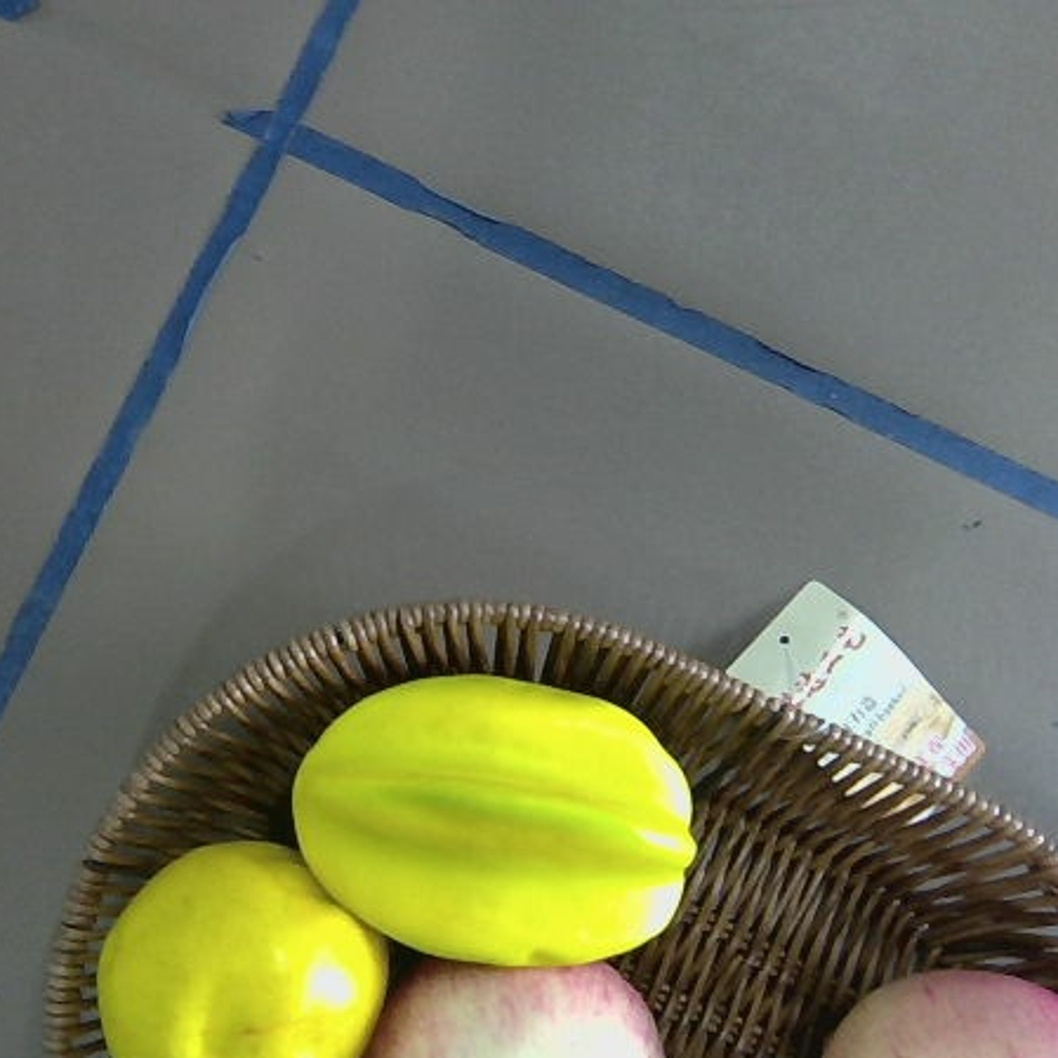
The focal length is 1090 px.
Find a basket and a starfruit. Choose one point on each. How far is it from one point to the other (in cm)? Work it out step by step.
Basket: pixel (854, 870), depth ≈ 31.7 cm
Starfruit: pixel (498, 818), depth ≈ 25.9 cm
Offset across the image ≈ 11.2 cm
Depth offset = 31.7 - 25.9 = 5.8 cm
Distance = √(offset across the image² + depth offset²) = √(11.2² + 5.8²) = 12.6 cm
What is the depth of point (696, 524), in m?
0.331
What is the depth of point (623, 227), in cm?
33.2
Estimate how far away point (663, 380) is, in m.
0.331
